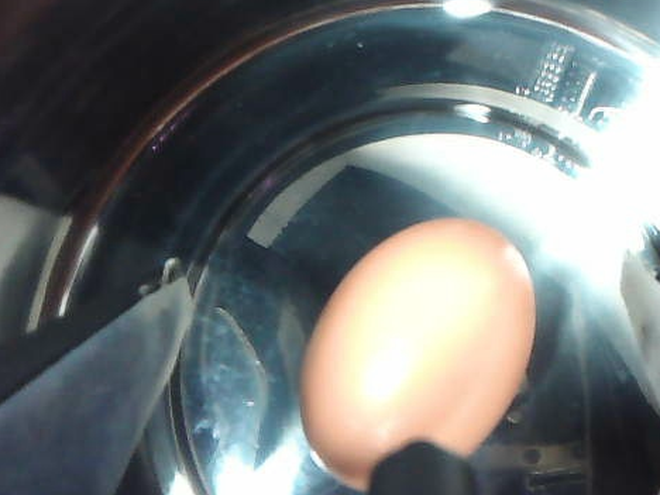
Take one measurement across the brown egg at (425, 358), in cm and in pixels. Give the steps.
Actual size: about 4.0 cm
Opposite edges: (324, 308), (510, 401)
Size in pixels = sqrt((510 - 324)^2 + (401 - 308)^2) = 208 px
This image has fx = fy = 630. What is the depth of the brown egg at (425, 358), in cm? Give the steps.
Distance from the camera = focal length * actual size / size in pixels = 630 * 4.0 / 208 = 12.1 cm
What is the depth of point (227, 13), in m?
0.139
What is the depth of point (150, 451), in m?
0.153
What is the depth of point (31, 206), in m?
0.129
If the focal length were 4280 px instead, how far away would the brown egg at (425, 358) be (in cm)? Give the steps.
Distance from the camera = focal length * actual size / size in pixels = 4280 * 4.0 / 208 = 82.3 cm
